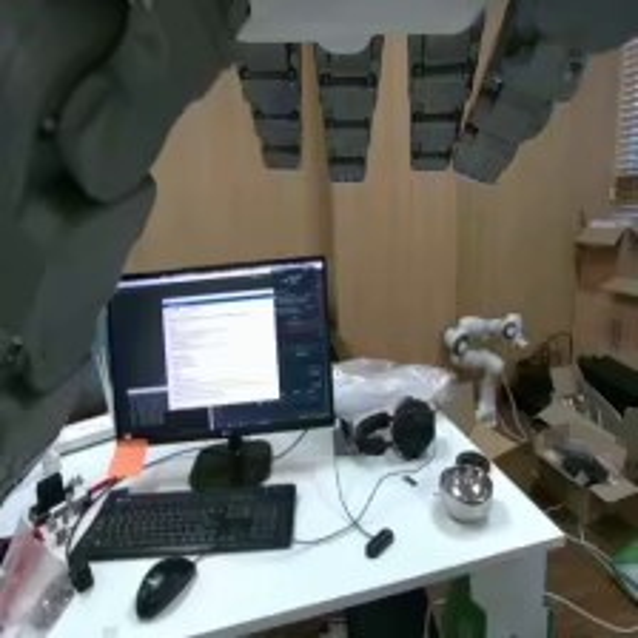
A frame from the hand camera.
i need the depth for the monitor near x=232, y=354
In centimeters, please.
Estimated at 98.5 centimeters.
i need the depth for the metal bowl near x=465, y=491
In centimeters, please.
Estimated at 81.8 centimeters.
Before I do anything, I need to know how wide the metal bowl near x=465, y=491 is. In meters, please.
Approximately 0.101 meters.
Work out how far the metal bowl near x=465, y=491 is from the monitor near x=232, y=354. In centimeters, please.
59.2 centimeters
